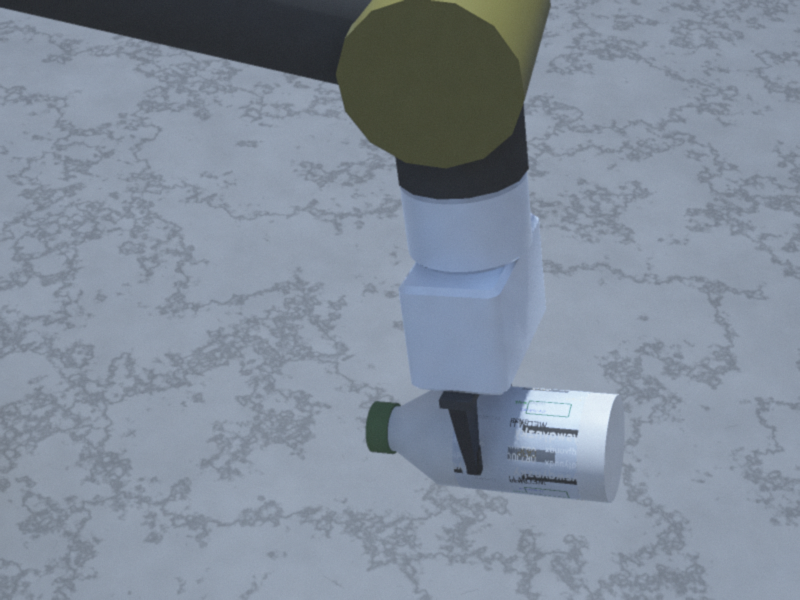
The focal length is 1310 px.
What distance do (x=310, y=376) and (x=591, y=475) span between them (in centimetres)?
39.6

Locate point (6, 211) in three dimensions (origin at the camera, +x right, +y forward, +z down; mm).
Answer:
(-363, 1208, -82)

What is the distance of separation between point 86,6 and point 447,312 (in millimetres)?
226

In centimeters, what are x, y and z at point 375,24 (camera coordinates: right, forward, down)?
(-1.1, 58.1, -12.2)

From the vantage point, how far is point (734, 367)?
1.076 metres

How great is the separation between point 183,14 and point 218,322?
51.9cm

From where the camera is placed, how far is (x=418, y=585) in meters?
0.893

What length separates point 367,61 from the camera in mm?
593

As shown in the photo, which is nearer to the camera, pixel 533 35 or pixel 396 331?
pixel 533 35

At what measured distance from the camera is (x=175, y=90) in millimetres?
1383

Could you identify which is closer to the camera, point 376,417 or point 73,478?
point 376,417

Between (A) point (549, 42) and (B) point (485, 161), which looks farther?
(A) point (549, 42)

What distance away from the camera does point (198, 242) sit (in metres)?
1.181

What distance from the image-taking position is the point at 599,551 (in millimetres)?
922

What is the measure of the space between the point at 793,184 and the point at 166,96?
2.120 ft

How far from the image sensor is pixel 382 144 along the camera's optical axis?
2.034 feet

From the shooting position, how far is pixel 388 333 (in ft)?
3.589
